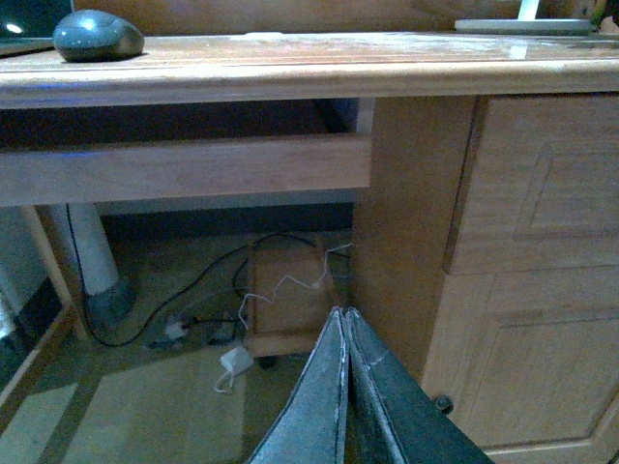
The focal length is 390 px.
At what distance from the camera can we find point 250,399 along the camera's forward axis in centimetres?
102.1

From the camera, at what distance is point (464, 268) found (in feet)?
1.453

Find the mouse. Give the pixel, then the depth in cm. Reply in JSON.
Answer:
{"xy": [98, 36], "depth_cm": 33.3}

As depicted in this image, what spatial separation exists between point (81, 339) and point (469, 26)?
53.57 inches

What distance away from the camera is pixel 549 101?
1.114 feet

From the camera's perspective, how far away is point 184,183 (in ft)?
1.119

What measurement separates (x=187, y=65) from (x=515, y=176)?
1.051ft

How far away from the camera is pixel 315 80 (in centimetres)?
30.7

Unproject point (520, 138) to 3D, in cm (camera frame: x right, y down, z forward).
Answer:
(19.8, -9.2, 35.8)

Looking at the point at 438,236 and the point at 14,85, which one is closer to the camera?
the point at 14,85

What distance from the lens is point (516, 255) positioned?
436 mm

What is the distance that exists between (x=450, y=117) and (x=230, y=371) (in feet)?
3.108

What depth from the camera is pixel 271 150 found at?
0.336 metres

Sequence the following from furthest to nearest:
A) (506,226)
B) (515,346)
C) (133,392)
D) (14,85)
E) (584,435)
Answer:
(133,392), (584,435), (515,346), (506,226), (14,85)

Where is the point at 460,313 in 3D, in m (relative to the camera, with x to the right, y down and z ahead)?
(0.191, 0.097, 0.485)

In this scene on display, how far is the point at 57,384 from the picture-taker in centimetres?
106.6

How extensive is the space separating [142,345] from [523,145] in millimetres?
1191

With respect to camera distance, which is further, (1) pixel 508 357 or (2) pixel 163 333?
(2) pixel 163 333
